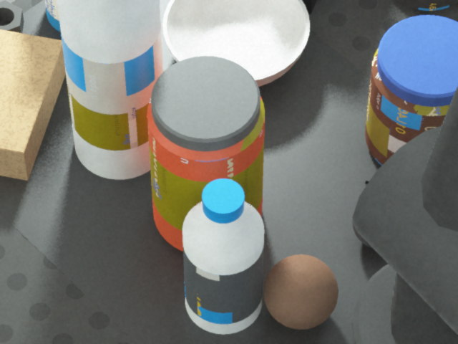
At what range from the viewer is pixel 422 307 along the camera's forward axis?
48.74 inches

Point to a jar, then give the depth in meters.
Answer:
[411,82], 1.350 meters

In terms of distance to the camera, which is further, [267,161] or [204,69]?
[267,161]

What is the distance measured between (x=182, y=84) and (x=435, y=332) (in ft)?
0.842

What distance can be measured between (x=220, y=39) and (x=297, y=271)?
0.278m

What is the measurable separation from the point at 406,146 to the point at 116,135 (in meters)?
0.282

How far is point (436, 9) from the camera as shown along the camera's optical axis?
1.530 metres

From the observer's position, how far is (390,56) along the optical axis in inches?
53.74

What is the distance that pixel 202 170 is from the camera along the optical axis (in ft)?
4.230

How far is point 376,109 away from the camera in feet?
4.565

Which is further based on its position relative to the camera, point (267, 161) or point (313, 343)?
point (267, 161)

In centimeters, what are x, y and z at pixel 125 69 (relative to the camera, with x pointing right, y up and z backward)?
(-7.7, 7.7, -132.0)

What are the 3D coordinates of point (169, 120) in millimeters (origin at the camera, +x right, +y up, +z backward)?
(-43, 37, -1276)

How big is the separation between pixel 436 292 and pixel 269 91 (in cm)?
35.8

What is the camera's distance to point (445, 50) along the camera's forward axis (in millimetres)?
1369

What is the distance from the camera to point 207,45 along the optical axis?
59.44 inches

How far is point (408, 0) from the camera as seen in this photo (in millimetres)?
1526

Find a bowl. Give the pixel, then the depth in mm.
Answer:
(240,33), 1518 mm

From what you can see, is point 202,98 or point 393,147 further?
point 393,147
